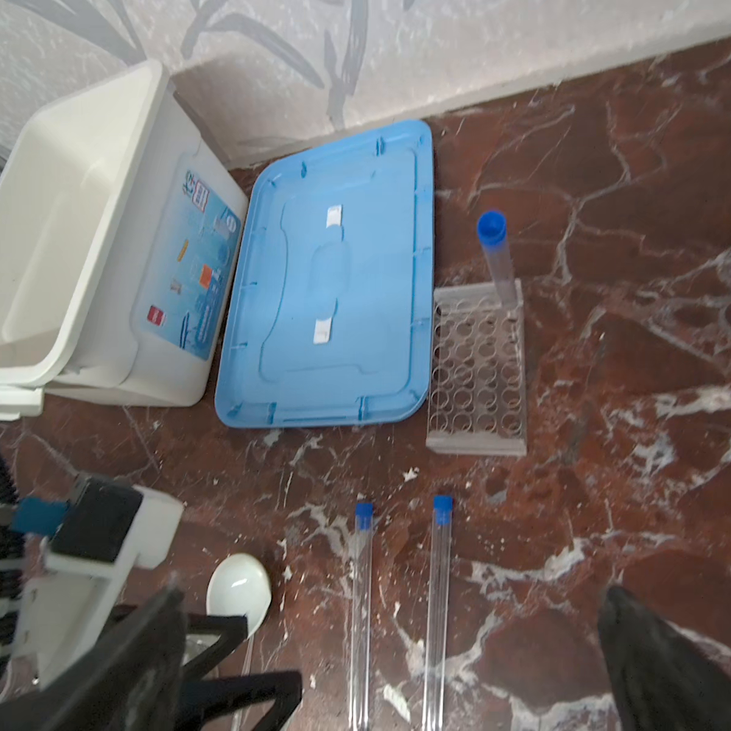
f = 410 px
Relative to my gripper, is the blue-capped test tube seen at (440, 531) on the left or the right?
right
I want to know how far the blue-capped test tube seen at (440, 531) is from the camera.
33.3 cm
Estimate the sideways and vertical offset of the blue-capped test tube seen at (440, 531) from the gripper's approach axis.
4.6 cm right, 17.3 cm down
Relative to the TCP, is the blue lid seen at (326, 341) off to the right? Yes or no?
no
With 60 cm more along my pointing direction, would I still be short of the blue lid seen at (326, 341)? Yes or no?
no
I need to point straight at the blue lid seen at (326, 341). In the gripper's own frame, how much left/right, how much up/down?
5.9 cm left, 8.5 cm down
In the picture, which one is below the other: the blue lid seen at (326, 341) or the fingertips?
the fingertips
